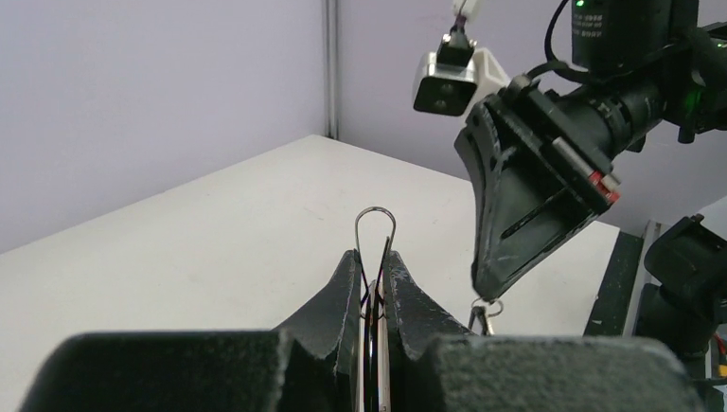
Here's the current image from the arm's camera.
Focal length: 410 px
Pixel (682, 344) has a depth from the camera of 16.7 inches.
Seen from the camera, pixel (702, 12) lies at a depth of 21.5 inches.
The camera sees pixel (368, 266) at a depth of 4.9 inches.
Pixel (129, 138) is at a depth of 26.6 inches.
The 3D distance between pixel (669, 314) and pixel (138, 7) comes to 31.7 inches.
